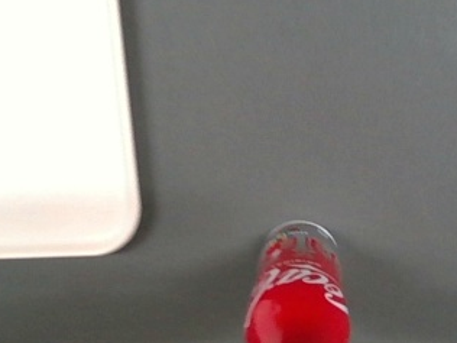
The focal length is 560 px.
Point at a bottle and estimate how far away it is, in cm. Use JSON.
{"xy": [297, 339], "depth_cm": 23.5}
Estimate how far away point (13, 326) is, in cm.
38.5
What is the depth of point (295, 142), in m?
0.355
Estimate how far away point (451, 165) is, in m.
0.357
